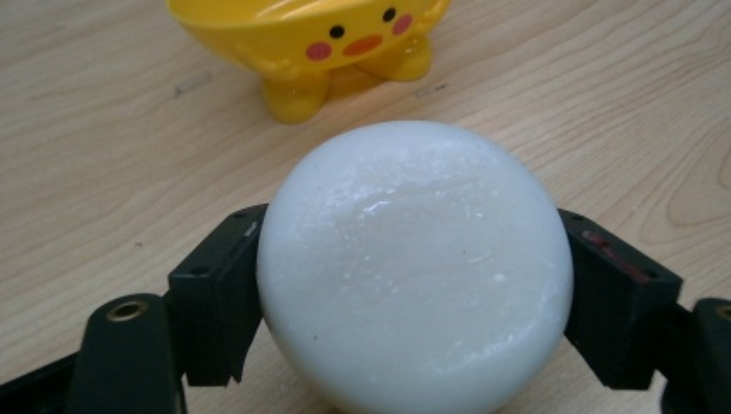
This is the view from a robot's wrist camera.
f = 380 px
**Question:** What's the 3D distance the white ball at (414, 268) to the yellow chick bowl at (311, 43)?
**Answer:** The white ball at (414, 268) and the yellow chick bowl at (311, 43) are 4.0 in apart.

**Question:** what depth is the yellow chick bowl at (311, 43) at
**Answer:** Measured from the camera, the yellow chick bowl at (311, 43) is 5.4 in away.

**Question:** Depth ordering question: the surface at (592, 313) in front of the surface at (399, 99) relative to the camera? Write 1 for yes and 0 for no.
**Answer:** 1

**Question:** please estimate depth for the surface at (649, 280)
**Answer:** Looking through the camera, the surface at (649, 280) is about 2.5 in away.

**Question:** What's the z-distance of the white ball at (414, 268) from the camera?
**Answer:** Along the camera's viewing axis, the white ball at (414, 268) is 2.8 in out.

**Question:** How far does the surface at (188, 118) lie from the point of view of this shot?
**Answer:** In this image, the depth of the surface at (188, 118) is roughly 7.4 in.

**Question:** distance from the surface at (176, 78) to the surface at (592, 313)?
**Answer:** The straight-line distance between the surface at (176, 78) and the surface at (592, 313) is 8.5 in.

**Question:** How far is the surface at (62, 150) from where the picture was taken?
**Answer:** Seen from the camera, the surface at (62, 150) lies at a depth of 7.2 in.

